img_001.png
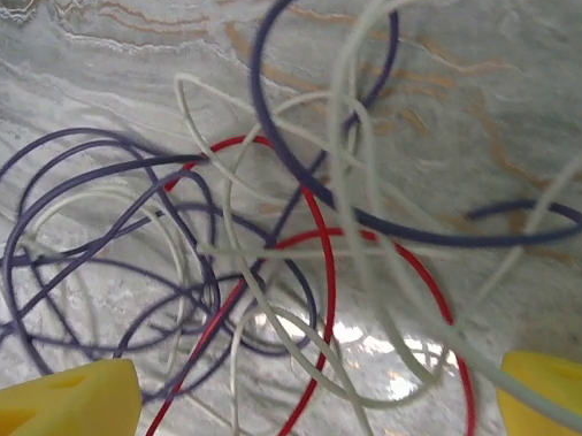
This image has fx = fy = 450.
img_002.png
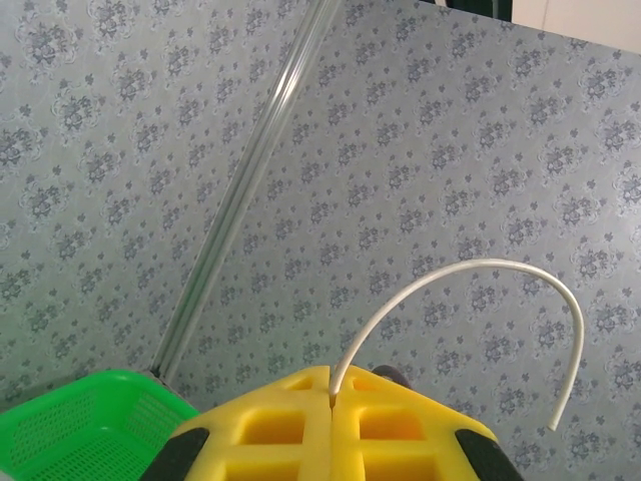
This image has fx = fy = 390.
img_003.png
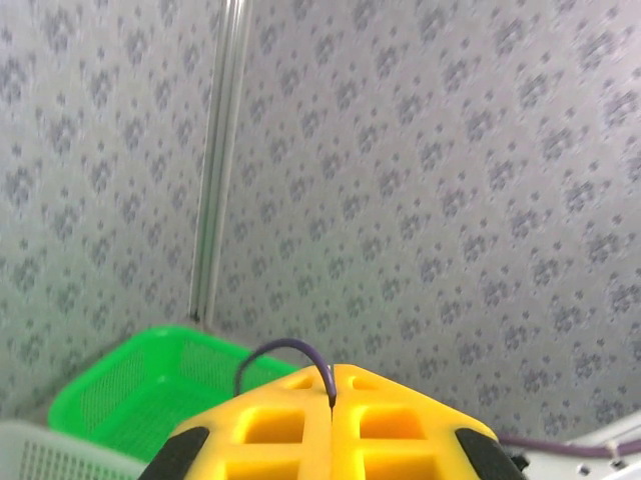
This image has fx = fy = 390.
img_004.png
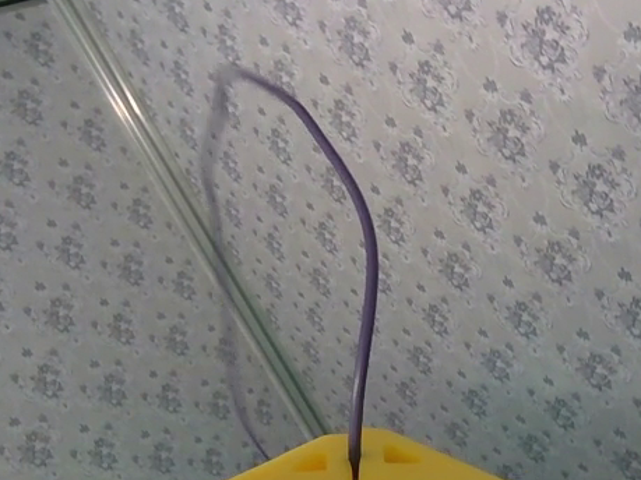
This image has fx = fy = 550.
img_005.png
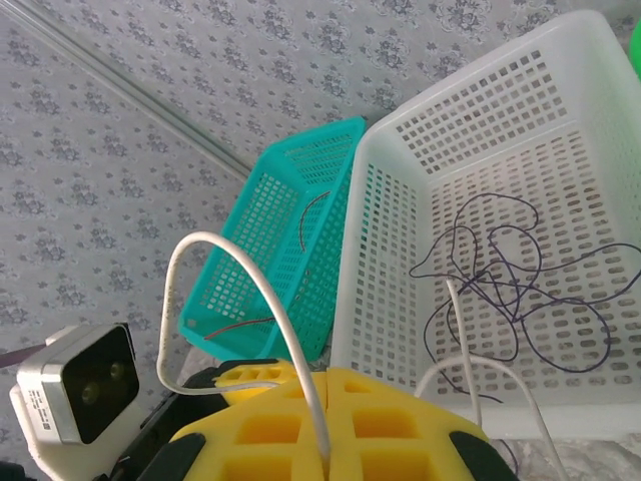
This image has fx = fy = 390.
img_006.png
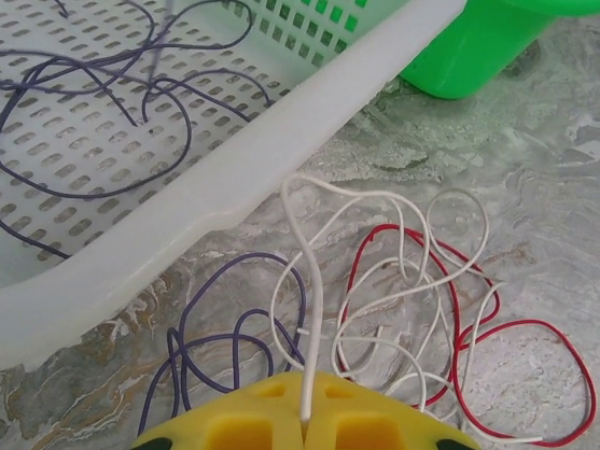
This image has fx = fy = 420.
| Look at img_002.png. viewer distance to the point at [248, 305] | 33.8 inches |
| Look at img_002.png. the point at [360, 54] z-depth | 30.6 inches |
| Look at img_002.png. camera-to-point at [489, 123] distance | 26.8 inches |
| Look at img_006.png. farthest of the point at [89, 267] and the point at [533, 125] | the point at [533, 125] |
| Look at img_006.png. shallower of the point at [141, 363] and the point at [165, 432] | the point at [165, 432] |
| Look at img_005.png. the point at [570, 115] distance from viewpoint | 15.7 inches |
